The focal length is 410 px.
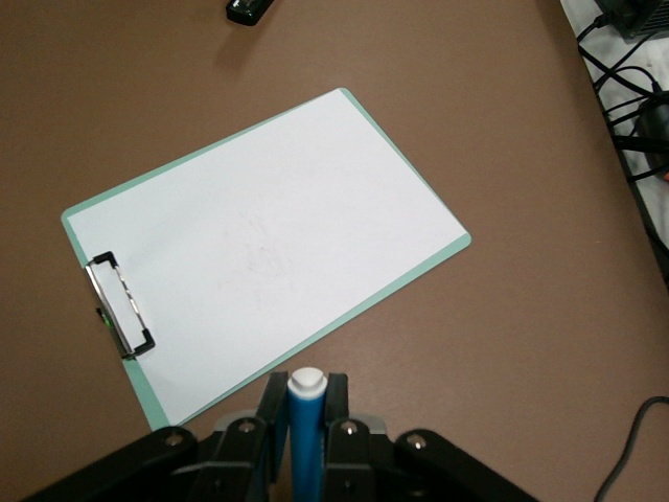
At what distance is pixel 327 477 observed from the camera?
0.091 metres

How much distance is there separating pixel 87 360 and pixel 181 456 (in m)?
0.261

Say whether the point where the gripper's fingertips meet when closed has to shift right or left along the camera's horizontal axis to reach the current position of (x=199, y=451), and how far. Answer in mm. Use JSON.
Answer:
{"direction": "left", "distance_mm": 28}

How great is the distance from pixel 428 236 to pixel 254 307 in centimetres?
16.8

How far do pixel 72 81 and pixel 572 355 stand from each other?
558 mm

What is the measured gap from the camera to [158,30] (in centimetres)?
46.6

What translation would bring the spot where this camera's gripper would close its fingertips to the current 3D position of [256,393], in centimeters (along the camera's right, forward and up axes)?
(-5.1, 14.6, -4.9)

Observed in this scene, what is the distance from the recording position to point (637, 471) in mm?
302

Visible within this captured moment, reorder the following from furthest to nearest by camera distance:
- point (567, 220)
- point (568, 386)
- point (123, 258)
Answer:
point (567, 220)
point (123, 258)
point (568, 386)

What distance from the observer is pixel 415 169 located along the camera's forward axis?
40.4 centimetres

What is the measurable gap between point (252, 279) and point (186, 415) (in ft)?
0.379

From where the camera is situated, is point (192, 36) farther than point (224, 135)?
Yes

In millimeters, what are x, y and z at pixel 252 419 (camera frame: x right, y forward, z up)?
(-25, 121, -50)

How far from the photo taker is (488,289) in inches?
14.02

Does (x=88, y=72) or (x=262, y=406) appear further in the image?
(x=88, y=72)

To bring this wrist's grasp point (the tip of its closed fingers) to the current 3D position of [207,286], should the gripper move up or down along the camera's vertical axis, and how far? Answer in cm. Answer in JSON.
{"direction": "up", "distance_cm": 3.2}

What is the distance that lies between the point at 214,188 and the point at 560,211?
1.101ft

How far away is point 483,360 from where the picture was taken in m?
0.330

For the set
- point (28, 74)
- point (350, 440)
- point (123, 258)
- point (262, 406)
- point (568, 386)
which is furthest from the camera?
point (28, 74)

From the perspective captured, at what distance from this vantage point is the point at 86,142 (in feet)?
1.302

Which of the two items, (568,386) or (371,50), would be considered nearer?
(568,386)

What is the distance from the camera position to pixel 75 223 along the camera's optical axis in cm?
35.8

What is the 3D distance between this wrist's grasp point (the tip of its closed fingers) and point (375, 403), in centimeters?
16.4

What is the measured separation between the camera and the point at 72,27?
0.461 m

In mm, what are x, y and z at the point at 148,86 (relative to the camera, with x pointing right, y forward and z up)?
(-202, 431, 179)

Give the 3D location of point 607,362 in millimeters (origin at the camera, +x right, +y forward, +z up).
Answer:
(227, 335, -92)

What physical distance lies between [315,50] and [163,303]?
0.329 metres
